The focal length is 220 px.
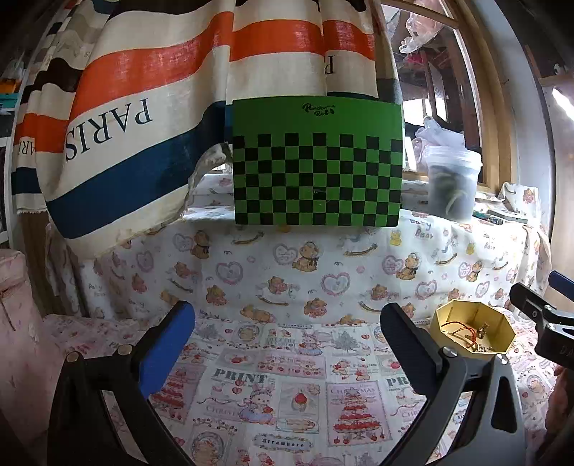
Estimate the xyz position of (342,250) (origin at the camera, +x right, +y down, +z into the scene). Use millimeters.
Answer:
(66, 12, 247)

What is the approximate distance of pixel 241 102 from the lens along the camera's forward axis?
184 millimetres

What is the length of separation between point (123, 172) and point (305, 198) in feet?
0.695

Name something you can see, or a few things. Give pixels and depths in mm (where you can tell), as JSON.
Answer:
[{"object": "striped curtain", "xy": [144, 107], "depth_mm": 189}, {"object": "box", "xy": [502, 337]}]

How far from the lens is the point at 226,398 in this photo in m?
0.157

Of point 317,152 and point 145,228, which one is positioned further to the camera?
point 145,228

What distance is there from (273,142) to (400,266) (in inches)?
8.05

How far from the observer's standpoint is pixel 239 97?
0.888 ft

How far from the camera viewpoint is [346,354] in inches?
8.57

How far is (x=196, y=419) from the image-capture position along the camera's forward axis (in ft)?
0.427

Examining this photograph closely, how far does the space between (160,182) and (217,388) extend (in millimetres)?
235

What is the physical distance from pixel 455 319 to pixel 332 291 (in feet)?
0.655

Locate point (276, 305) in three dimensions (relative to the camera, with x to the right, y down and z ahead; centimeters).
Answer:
(-1.2, 8.5, 27.3)

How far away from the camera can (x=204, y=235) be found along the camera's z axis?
0.837 feet

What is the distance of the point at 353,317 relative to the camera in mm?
274

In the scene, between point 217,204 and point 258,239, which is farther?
point 217,204

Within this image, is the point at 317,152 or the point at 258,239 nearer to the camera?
the point at 317,152

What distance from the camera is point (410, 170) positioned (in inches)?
14.85
